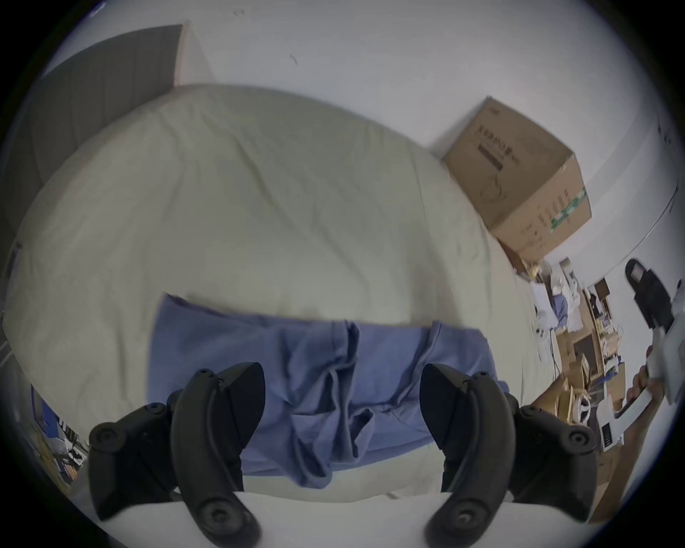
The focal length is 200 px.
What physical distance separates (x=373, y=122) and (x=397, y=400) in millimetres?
1038

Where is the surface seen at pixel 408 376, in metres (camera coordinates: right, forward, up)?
(0.075, 0.205, -0.116)

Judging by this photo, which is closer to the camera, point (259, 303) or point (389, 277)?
point (259, 303)

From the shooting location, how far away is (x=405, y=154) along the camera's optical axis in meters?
0.656

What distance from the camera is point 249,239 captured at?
9.09 inches

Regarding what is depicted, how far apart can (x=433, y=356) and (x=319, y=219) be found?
0.245 m

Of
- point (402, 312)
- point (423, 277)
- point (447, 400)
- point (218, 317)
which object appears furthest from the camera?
point (423, 277)

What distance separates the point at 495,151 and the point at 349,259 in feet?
3.028

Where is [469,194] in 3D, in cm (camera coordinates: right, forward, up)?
(58.2, 76.7, 36.8)

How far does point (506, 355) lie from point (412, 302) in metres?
0.300

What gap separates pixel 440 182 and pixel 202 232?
2.493ft

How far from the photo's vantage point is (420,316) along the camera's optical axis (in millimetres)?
280

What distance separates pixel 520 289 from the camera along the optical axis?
541 millimetres

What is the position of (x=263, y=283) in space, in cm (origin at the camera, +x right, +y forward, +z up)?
(-8.8, 21.3, -1.0)

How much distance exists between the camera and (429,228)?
41.8 cm

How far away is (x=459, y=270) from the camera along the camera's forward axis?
1.280 ft

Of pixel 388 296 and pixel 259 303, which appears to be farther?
pixel 388 296

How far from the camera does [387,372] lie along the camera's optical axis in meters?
0.197

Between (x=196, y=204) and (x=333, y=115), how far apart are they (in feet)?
2.188

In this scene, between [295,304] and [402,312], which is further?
[402,312]

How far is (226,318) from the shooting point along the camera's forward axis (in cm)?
17.2

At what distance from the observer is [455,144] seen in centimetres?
87.0

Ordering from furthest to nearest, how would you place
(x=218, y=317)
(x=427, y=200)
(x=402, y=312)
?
(x=427, y=200), (x=402, y=312), (x=218, y=317)
